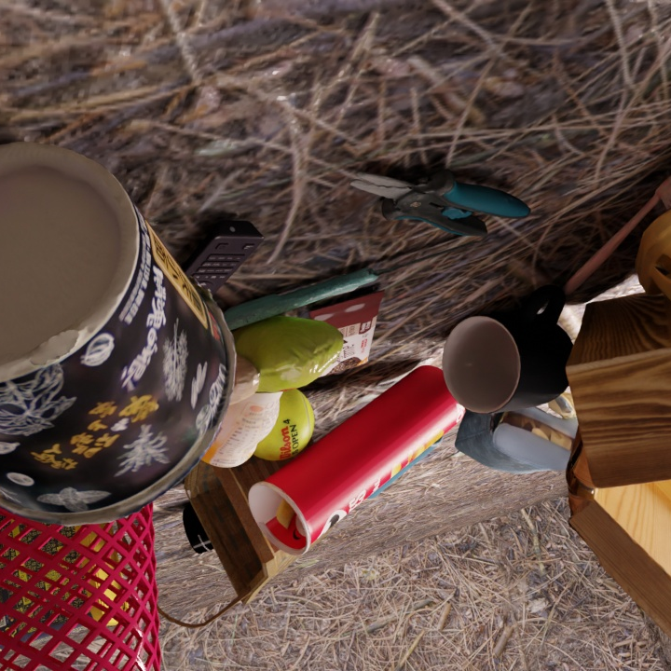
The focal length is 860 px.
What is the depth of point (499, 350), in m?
0.709
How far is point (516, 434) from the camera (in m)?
0.966
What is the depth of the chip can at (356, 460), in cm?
76.7
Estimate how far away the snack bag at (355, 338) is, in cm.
66.6
